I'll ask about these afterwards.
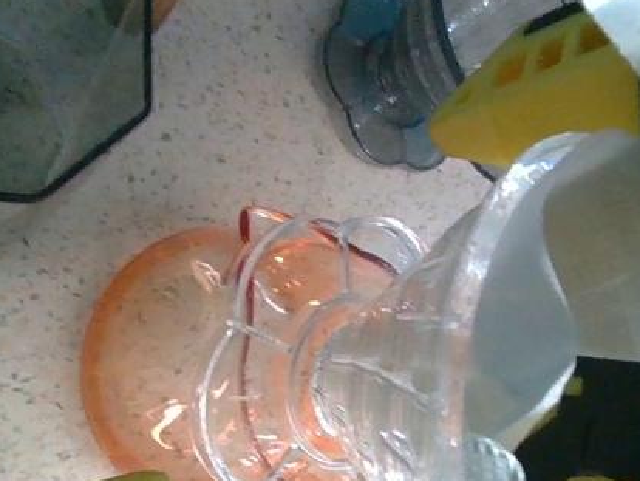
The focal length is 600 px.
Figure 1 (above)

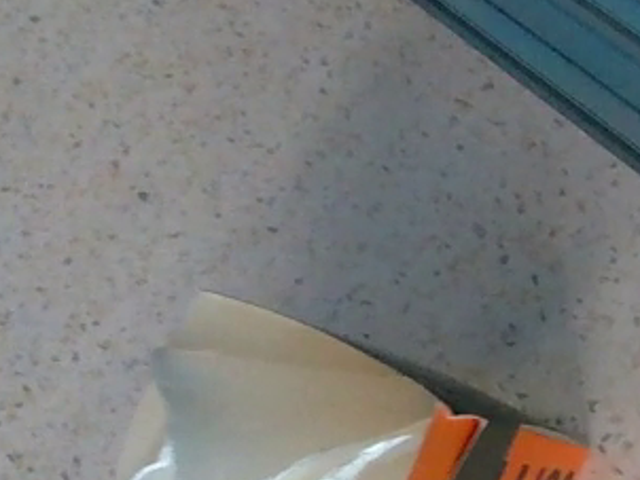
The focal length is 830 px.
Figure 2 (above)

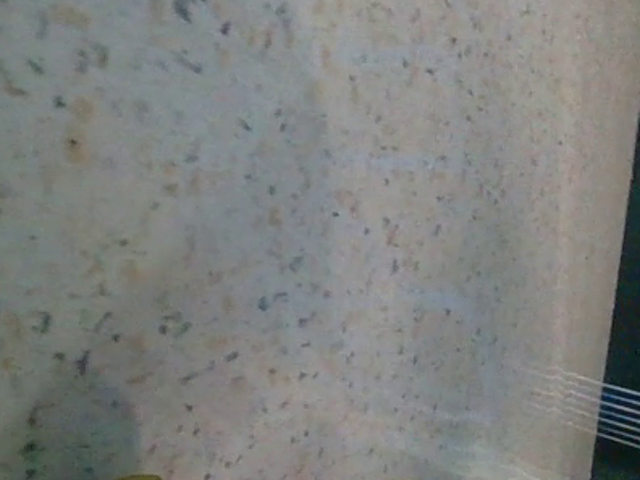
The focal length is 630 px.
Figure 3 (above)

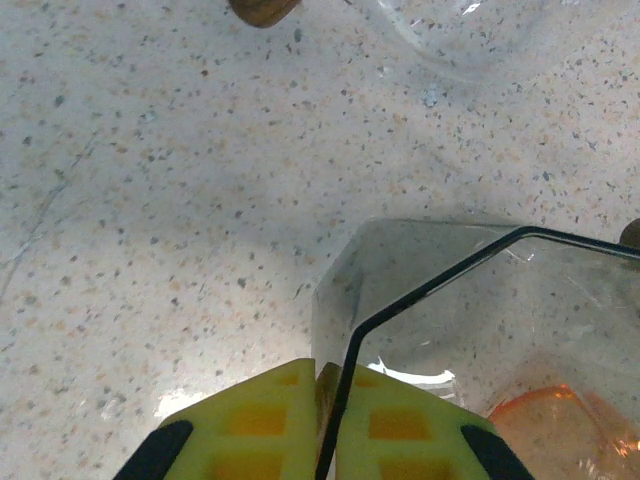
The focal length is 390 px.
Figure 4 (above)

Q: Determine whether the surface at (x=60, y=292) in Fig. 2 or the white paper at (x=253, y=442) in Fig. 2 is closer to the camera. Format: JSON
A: {"value": "white paper at (x=253, y=442) in Fig. 2"}
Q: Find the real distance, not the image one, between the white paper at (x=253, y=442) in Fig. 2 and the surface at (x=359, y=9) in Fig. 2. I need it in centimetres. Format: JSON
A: {"value_cm": 19.2}
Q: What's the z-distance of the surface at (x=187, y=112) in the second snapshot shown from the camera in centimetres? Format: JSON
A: {"value_cm": 31.0}
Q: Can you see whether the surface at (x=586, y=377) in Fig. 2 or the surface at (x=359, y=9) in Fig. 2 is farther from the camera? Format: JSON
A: {"value": "surface at (x=359, y=9) in Fig. 2"}
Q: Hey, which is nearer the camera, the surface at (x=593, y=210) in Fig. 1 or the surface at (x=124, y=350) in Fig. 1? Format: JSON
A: {"value": "surface at (x=593, y=210) in Fig. 1"}
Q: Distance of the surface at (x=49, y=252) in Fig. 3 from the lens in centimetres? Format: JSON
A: {"value_cm": 7.3}
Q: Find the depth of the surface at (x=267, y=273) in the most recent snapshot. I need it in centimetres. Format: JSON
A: {"value_cm": 16.6}
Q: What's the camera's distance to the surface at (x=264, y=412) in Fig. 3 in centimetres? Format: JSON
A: {"value_cm": 12.3}
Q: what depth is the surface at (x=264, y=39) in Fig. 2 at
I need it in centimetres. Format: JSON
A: {"value_cm": 30.4}
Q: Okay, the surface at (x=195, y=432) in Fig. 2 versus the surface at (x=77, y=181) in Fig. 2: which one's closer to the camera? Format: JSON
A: {"value": "surface at (x=195, y=432) in Fig. 2"}
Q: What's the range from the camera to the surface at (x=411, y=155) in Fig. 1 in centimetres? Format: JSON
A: {"value_cm": 31.5}
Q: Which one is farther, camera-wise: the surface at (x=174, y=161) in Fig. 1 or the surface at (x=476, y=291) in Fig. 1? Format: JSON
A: {"value": "surface at (x=174, y=161) in Fig. 1"}
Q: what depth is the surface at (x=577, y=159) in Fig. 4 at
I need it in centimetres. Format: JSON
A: {"value_cm": 19.5}
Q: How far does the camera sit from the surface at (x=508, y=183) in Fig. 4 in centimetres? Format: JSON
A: {"value_cm": 18.8}
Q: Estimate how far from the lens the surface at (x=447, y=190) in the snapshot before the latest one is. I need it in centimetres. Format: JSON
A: {"value_cm": 18.2}
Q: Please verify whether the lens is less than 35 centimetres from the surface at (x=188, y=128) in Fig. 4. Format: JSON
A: {"value": true}
